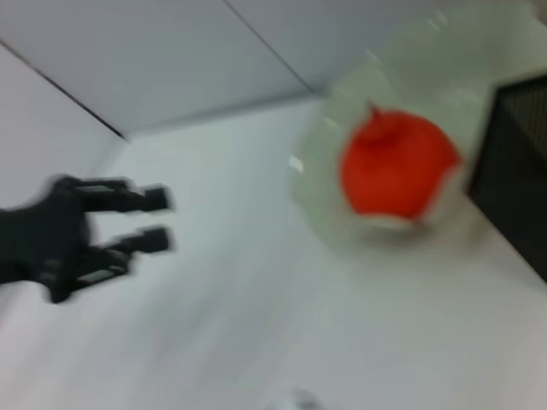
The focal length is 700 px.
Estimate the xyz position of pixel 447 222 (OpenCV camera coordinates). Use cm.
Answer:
(12.1, 1.2, 48.1)

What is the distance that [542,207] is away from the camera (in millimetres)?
320

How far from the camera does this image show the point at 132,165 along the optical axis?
3.077 feet

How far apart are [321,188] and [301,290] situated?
3.18 inches

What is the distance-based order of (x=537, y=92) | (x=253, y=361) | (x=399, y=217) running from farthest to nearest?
(x=253, y=361) > (x=399, y=217) > (x=537, y=92)

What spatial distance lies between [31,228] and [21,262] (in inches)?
0.92

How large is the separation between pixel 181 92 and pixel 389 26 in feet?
1.084

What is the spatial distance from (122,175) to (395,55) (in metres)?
0.481

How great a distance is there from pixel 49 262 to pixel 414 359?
244 millimetres

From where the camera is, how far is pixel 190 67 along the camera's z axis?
802 mm

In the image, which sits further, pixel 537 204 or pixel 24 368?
pixel 24 368

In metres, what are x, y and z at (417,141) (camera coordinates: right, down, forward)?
(0.099, -0.043, 0.477)

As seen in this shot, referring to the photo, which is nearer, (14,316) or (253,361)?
(253,361)

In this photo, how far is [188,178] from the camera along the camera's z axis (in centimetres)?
80.1

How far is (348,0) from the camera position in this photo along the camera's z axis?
1.977ft

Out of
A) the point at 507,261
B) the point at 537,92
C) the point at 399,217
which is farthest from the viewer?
the point at 399,217

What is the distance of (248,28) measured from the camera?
0.695 m

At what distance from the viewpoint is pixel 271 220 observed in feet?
2.076

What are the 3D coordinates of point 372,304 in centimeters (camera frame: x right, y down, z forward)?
(6.8, 6.8, 48.3)

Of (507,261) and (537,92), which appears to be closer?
(537,92)

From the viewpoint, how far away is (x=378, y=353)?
17.84 inches

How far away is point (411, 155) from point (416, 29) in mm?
141

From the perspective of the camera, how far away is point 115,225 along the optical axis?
85.8 centimetres
